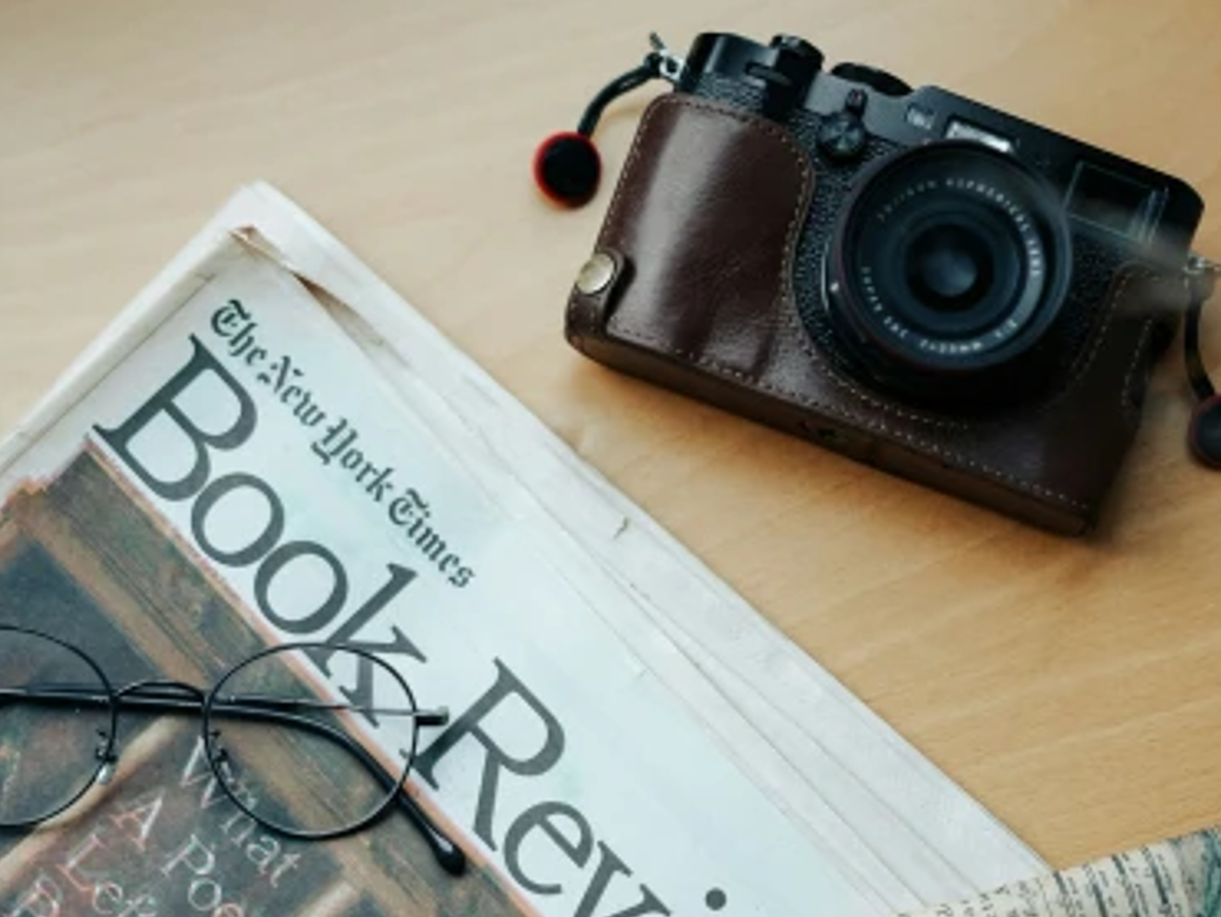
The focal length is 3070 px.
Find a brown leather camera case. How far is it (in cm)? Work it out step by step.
Position in the image: (763, 357)
Edges: (605, 219), (1120, 463)
Size in the image = sqrt((1120 - 605)^2 + (463 - 219)^2) = 570 px
Actual size: about 12.9 cm
Depth = focal length * actual size / size in the image = 3070 * 12.9 / 570 = 69.5 cm
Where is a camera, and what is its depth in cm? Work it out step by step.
Position in the image: (892, 275)
Edges: (582, 143), (1150, 361)
Size in the image = sqrt((1150 - 582)^2 + (361 - 143)^2) = 608 px
Actual size: about 13.7 cm
Depth = focal length * actual size / size in the image = 3070 * 13.7 / 608 = 69.2 cm
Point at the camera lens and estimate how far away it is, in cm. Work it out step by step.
Position in the image: (948, 262)
Edges: (836, 321), (1060, 209)
Size in the image = sqrt((1060 - 836)^2 + (321 - 209)^2) = 250 px
Actual size: about 5.6 cm
Depth = focal length * actual size / size in the image = 3070 * 5.6 / 250 = 68.8 cm
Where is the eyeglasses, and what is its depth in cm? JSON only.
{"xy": [74, 717], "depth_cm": 69.9}
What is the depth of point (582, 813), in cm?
69.4
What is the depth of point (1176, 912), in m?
0.68
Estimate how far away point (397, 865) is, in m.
0.69
